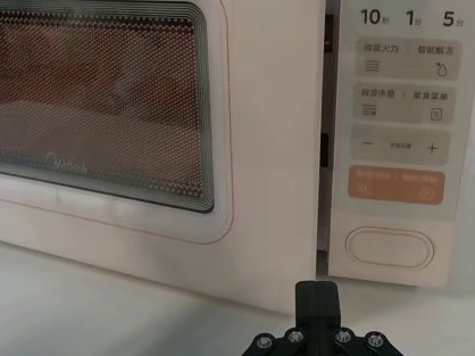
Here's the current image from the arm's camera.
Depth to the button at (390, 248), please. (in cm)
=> about 29.5 centimetres
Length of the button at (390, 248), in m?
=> about 0.058 metres
